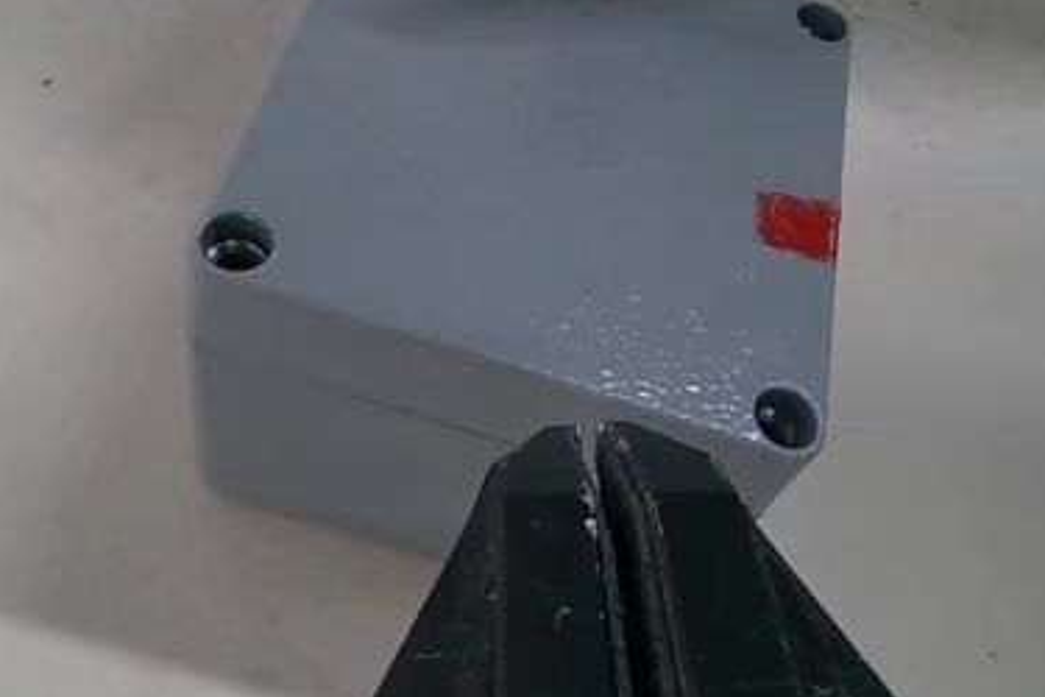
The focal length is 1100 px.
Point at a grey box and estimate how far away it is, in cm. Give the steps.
Location: (530, 190)
Edges: (244, 152), (829, 336)
Apparent size = √((829 - 244)² + (336 - 152)²) = 613 px
Real size ≈ 6.9 cm
Depth = focal length × real size / apparent size = 1100 × 6.9 / 613 = 12.4 cm
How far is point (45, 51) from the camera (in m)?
0.18
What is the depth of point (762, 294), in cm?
12.8
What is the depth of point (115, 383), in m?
0.16
